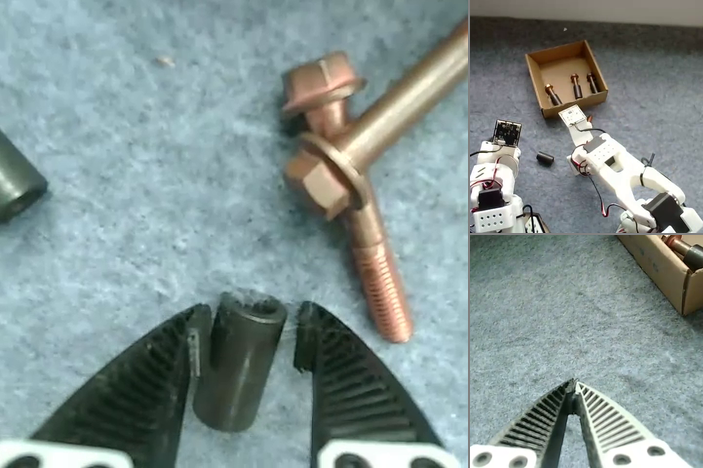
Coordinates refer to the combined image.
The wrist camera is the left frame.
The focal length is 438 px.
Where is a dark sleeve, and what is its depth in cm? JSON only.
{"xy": [240, 362], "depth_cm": 11.2}
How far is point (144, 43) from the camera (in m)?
0.107
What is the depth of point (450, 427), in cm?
12.9
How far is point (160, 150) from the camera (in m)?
0.113
